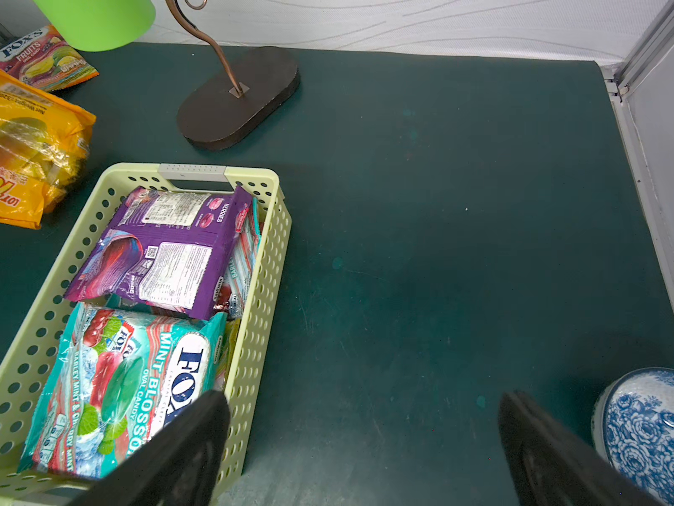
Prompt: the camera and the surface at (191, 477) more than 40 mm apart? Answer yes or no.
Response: Yes.

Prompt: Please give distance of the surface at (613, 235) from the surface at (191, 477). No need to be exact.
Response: 471 mm.

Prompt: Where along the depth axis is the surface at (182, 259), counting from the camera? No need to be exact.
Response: 302 mm.

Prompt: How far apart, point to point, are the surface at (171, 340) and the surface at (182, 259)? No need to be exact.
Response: 74 mm.

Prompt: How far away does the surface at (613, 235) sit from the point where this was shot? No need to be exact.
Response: 333 mm.

